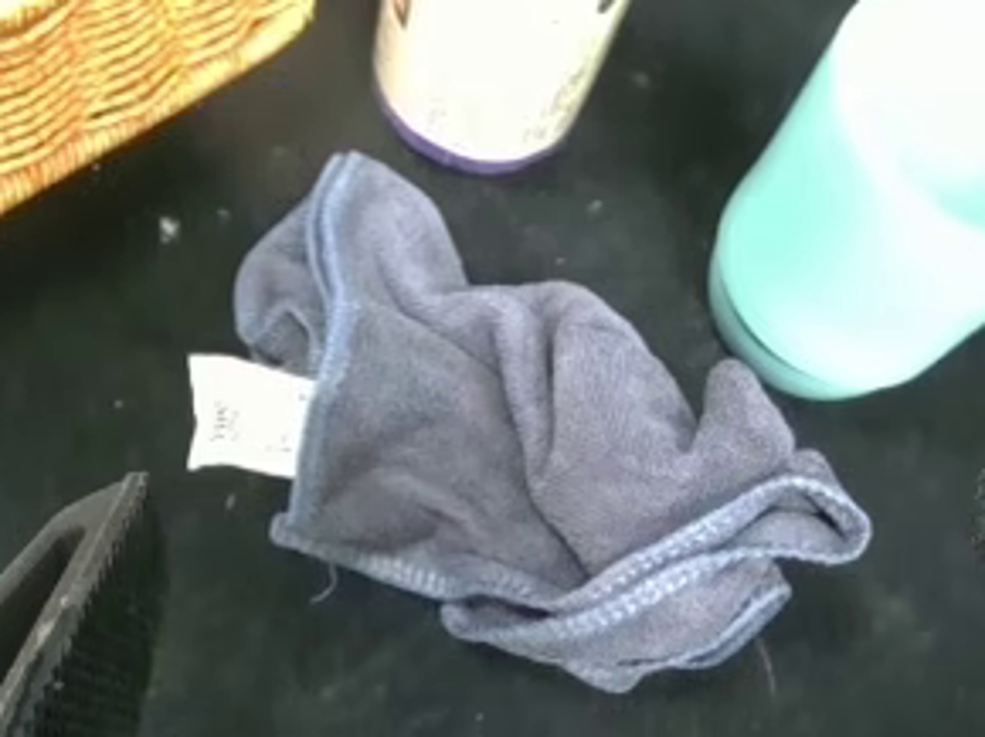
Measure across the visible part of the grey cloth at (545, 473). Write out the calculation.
Physical size: about 15.5 cm
Edges: (234, 302), (778, 602)
Size in the image = sqrt((778 - 234)^2 + (602 - 302)^2) = 621 px
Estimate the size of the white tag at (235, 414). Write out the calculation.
Physical size: about 2.3 cm
Edges: (196, 410), (304, 422)
Size in the image = sqrt((304 - 196)^2 + (422 - 410)^2) = 109 px
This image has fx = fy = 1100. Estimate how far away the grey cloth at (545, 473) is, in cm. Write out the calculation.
Depth = focal length * physical size / size in the image = 1100 * 15.5 / 621 = 27.5 cm
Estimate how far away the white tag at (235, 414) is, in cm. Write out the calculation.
Depth = focal length * physical size / size in the image = 1100 * 2.3 / 109 = 23.2 cm
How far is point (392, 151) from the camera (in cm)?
32.0
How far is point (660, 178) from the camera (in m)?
0.335
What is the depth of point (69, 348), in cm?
28.2
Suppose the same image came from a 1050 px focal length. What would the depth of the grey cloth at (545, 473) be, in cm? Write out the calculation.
Depth = focal length * physical size / size in the image = 1050 * 15.5 / 621 = 26.2 cm
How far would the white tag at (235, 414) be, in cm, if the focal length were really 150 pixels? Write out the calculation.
Depth = focal length * physical size / size in the image = 150 * 2.3 / 109 = 3.2 cm
